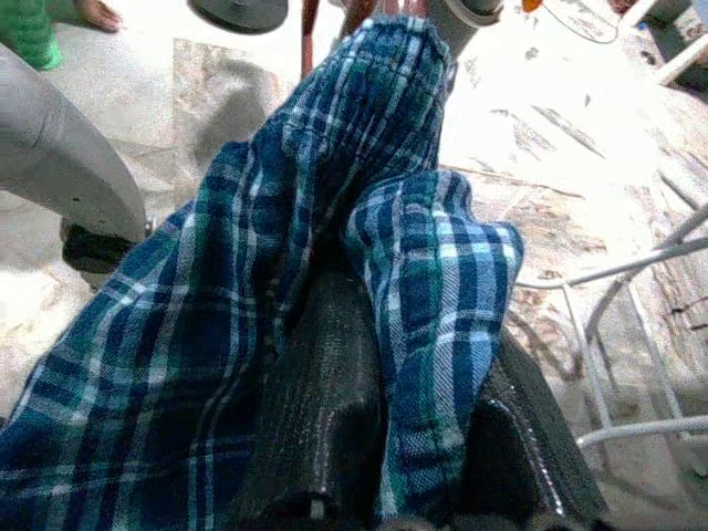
The range from the camera to the surface at column 448, row 514 is 54 millimeters.
The surface at column 66, row 59 has a depth from the camera of 1023 millimeters.
Checking the surface at column 414, row 75 against the surface at column 200, row 19, the one with less depth is the surface at column 414, row 75.
The distance separating the surface at column 448, row 514 and the surface at column 66, row 59 is roughly 1280 millimeters.
From where the picture was taken, the surface at column 116, row 399 is about 72 millimeters away.
From the look of it, the surface at column 672, row 249 is 891 millimeters from the camera.
From the viewpoint of this photo, the surface at column 474, row 162 is 1303 millimeters away.
The real-world distance between the surface at column 672, row 249 and the surface at column 116, row 399 is approximately 1064 millimeters.
